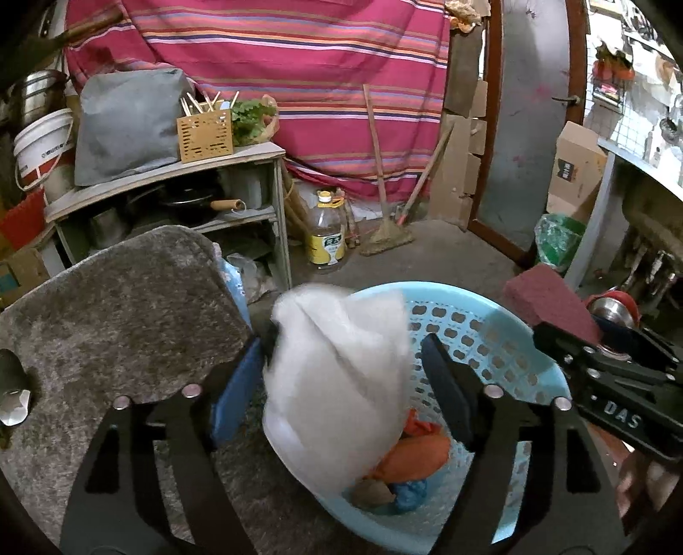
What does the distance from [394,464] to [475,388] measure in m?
0.28

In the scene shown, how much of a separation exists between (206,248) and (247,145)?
18.99 inches

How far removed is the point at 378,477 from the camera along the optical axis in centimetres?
25.6

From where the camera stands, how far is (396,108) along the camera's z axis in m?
1.12

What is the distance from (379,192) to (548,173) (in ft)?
2.96

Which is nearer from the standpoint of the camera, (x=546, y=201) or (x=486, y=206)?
(x=546, y=201)

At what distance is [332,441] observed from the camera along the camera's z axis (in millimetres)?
101

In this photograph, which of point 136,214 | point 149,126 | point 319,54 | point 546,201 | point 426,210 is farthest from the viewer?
point 426,210

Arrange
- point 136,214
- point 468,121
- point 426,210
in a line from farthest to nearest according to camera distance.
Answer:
point 426,210
point 468,121
point 136,214

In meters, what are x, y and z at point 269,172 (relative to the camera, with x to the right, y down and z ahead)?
(-0.208, -0.289, 0.703)

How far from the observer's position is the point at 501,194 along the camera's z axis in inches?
48.92

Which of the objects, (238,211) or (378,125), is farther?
(378,125)

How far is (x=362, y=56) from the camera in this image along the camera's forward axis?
889 millimetres

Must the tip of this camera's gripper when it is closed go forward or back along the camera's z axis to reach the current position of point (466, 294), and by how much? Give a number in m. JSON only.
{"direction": "forward", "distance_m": 0.129}

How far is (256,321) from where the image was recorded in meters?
0.91

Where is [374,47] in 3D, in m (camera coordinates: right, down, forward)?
(0.151, -1.034, 0.877)

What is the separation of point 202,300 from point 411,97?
1359 millimetres

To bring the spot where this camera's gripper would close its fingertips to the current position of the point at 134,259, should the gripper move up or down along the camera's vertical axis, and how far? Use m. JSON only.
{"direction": "up", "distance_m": 0.054}

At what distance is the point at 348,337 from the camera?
0.12 m

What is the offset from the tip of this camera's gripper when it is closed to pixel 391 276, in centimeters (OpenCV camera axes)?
(21.6, -1.6, 100.0)

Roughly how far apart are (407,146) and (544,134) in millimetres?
753

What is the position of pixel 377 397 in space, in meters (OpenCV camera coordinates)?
(0.017, 0.058, 0.112)

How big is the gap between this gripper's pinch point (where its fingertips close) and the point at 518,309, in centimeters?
12.1

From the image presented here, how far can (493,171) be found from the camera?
123.7cm

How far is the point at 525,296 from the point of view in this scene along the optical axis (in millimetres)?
144

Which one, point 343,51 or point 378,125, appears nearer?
point 343,51

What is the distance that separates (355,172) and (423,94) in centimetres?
59.2
